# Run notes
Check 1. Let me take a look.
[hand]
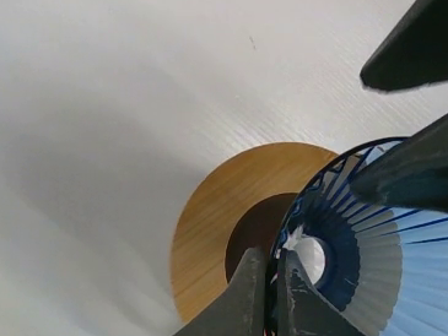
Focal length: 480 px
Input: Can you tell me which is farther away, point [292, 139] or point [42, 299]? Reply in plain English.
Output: The more distant is point [292, 139].
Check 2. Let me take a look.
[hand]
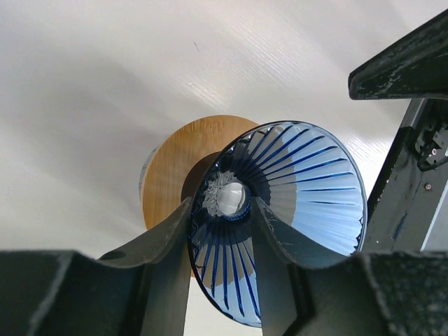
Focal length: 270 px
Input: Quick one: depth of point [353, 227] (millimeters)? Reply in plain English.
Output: Roughly 151mm.
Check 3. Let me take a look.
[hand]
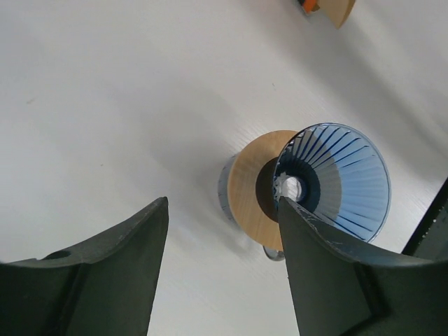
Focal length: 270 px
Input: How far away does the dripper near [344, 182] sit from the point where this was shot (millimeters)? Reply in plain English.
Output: About 241mm from the camera.
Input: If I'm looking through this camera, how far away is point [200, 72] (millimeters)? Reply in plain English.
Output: About 373mm from the camera.
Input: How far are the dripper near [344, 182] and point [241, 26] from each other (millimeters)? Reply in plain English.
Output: approx 278mm
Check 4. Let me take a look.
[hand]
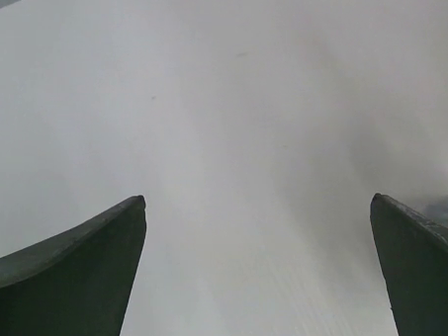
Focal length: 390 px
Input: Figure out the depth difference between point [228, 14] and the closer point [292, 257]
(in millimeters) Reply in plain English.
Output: About 58mm further away.
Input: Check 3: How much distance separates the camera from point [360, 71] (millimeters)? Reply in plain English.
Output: Maybe 428mm.
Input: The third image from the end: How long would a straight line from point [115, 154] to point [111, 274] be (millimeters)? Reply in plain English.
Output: Straight line: 242mm.
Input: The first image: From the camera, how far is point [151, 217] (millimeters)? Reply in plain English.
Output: Estimated at 323mm.
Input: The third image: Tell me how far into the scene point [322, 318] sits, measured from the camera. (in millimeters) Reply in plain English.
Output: 84mm or so.
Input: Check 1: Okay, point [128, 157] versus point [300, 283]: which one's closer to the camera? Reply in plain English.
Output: Point [300, 283] is nearer.
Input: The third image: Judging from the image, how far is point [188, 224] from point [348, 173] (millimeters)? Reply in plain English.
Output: It comes to 204mm.
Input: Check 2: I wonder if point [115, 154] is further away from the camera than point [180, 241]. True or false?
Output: True
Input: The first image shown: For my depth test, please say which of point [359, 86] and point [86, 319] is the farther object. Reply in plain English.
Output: Point [359, 86] is the farther one.
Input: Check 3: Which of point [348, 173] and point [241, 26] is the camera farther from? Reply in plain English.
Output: My answer is point [241, 26].
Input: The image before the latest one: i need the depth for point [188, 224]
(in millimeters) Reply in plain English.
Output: I'd say 351mm.
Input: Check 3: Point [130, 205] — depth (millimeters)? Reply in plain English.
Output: Somewhere near 339mm.
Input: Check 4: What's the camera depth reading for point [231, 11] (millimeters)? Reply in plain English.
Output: It's 427mm away.
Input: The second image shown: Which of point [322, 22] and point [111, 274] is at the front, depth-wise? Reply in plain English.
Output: The nearer one is point [111, 274].
